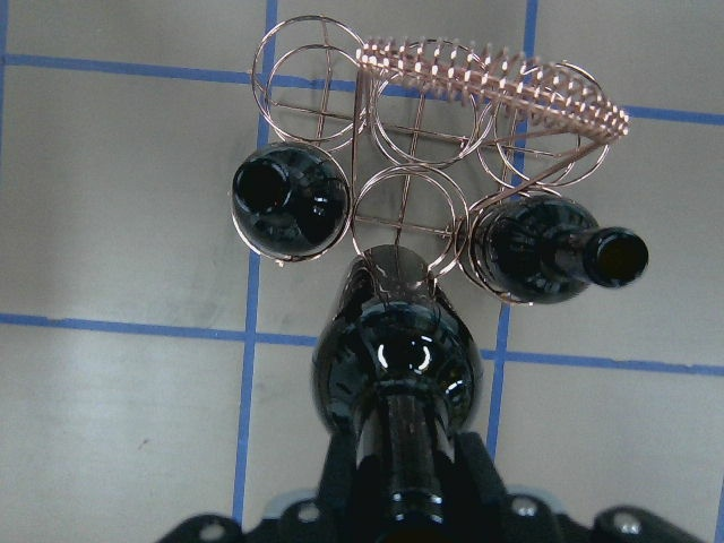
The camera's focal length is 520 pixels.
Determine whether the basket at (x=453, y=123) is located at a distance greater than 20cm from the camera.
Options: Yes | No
Yes
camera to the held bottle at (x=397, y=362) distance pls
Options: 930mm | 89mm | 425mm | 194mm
194mm
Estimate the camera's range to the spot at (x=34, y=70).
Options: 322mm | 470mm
470mm
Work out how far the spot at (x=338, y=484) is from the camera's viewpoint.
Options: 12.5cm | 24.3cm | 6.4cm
12.5cm
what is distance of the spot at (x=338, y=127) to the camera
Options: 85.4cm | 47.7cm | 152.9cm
47.7cm
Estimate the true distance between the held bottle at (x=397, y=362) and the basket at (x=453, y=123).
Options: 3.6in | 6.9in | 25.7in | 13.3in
13.3in
